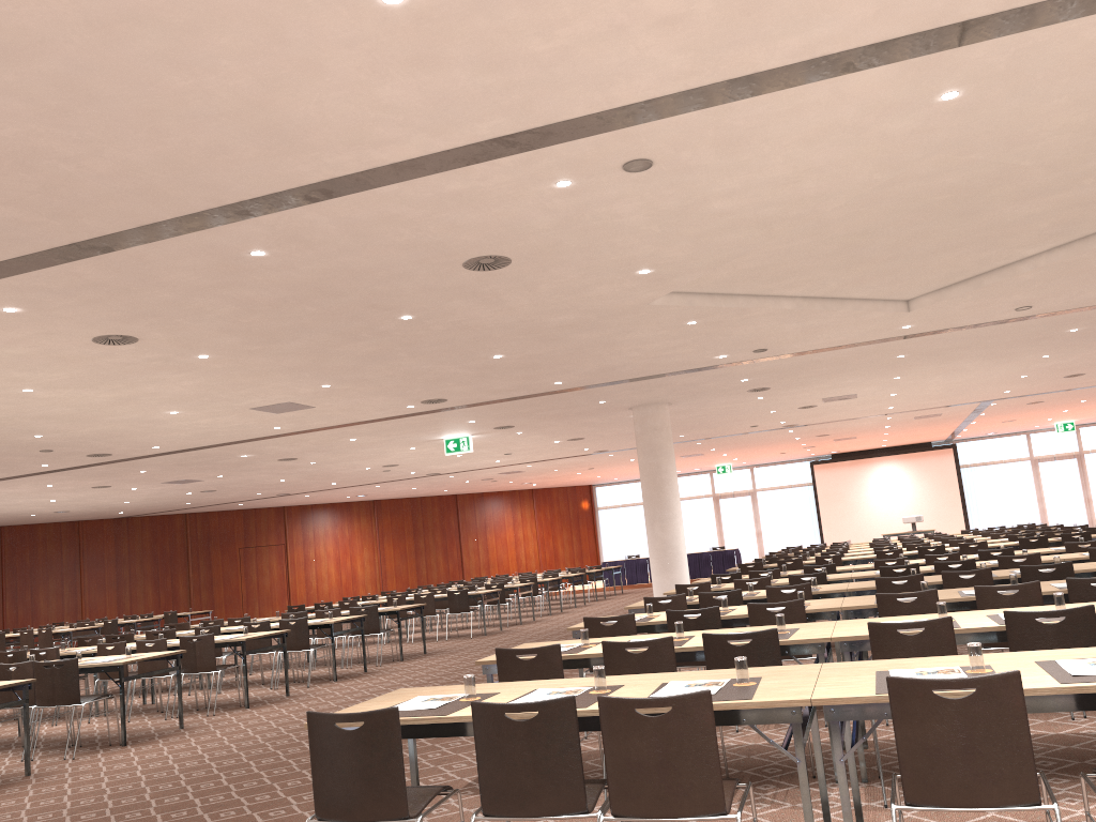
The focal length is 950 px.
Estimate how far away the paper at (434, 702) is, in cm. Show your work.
Opposite edges: (397, 705), (459, 699)
Physical size ~ 30.3 cm
Size in the image = sqrt((459 - 397)**2 + (705 - 699)**2) = 62 px
Depth = focal length * physical size / size in the image = 950 * 30.3 / 62 = 464.3 cm
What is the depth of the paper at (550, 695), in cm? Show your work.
Opposite edges: (514, 699), (591, 690)
Physical size ~ 35.9 cm
Size in the image = sqrt((591 - 514)**2 + (699 - 690)**2) = 78 px
Depth = focal length * physical size / size in the image = 950 * 35.9 / 78 = 437.2 cm
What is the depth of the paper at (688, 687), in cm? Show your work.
Opposite edges: (650, 695), (727, 680)
Physical size ~ 34.9 cm
Size in the image = sqrt((727 - 650)**2 + (695 - 680)**2) = 78 px
Depth = focal length * physical size / size in the image = 950 * 34.9 / 78 = 425.1 cm
